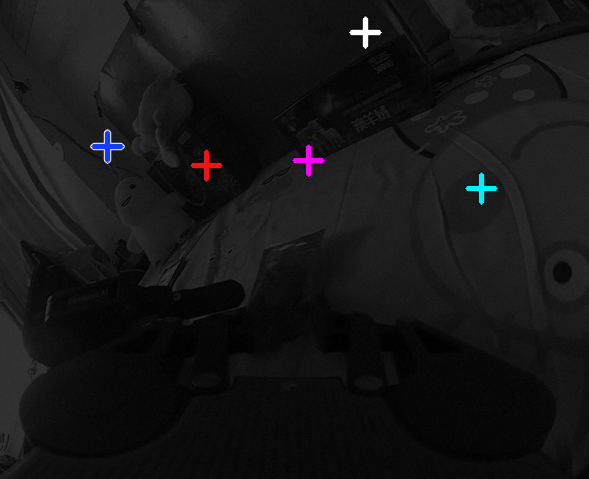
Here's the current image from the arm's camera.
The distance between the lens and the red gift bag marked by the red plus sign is 542 millimeters.
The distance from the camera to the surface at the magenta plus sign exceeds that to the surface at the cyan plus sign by 245 millimeters.
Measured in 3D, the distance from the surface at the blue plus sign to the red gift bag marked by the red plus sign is 503 millimeters.
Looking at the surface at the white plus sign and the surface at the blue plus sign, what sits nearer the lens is the surface at the white plus sign.
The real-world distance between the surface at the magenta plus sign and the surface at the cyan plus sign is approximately 270 millimeters.
